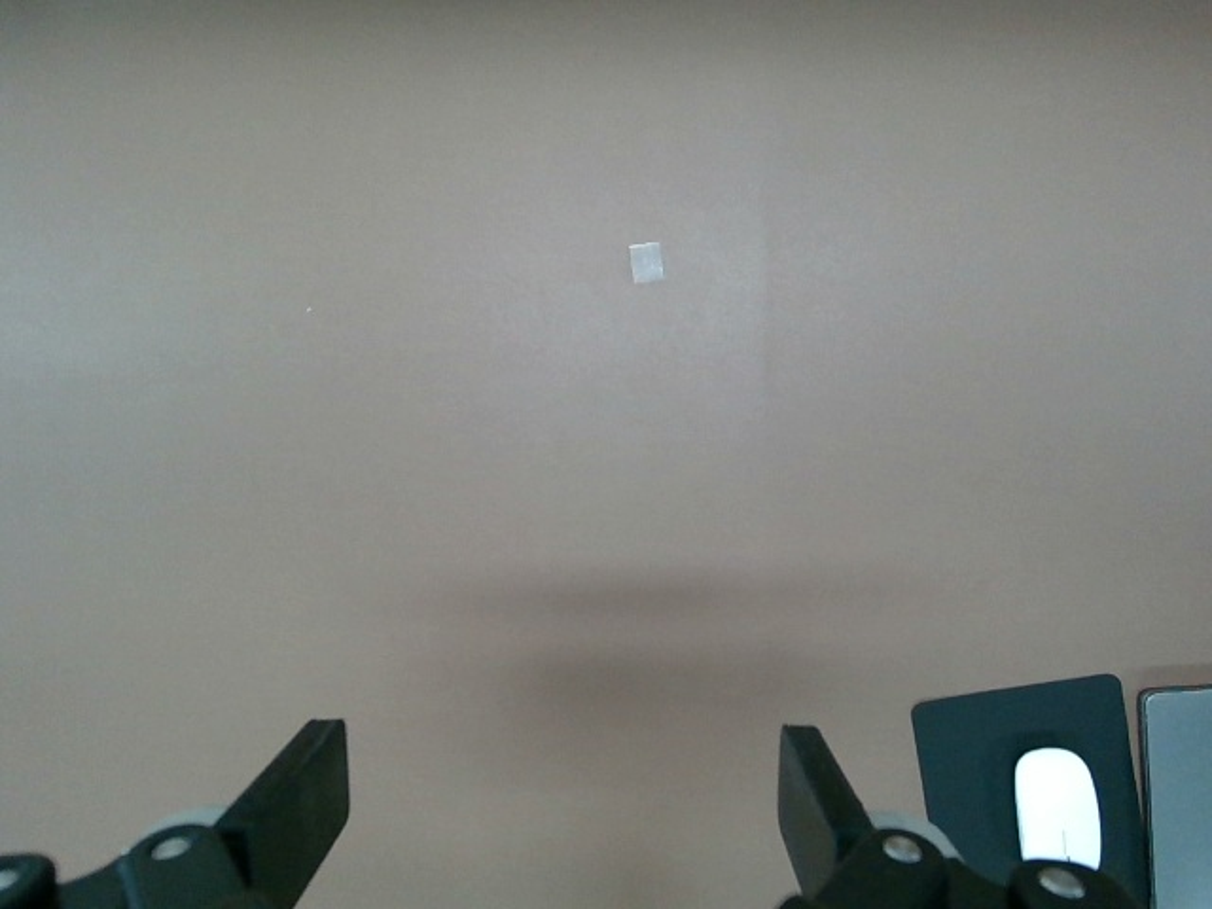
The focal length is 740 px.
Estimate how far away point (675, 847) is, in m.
0.606
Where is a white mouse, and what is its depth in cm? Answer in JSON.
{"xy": [1059, 809], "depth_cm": 56.1}
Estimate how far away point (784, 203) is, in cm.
56.1
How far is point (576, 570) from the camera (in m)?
0.597
